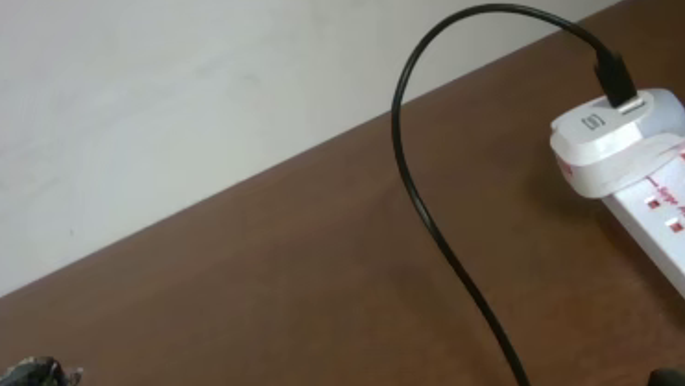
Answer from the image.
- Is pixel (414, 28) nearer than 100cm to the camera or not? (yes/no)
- Yes
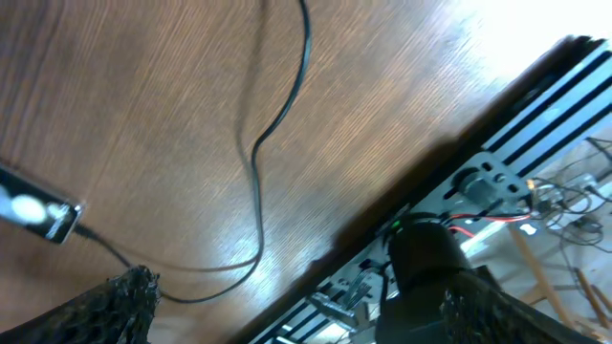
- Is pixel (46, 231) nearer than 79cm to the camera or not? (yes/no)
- Yes
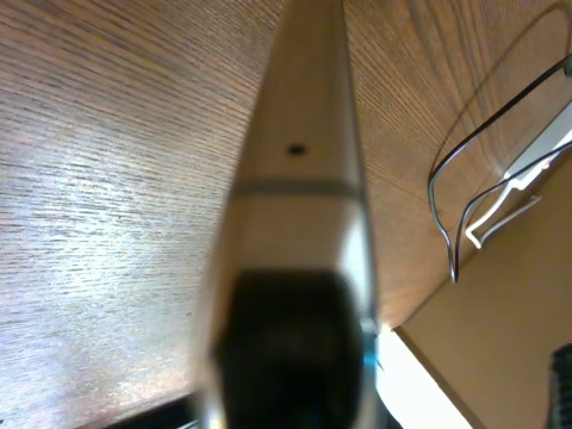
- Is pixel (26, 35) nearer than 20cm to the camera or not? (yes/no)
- Yes
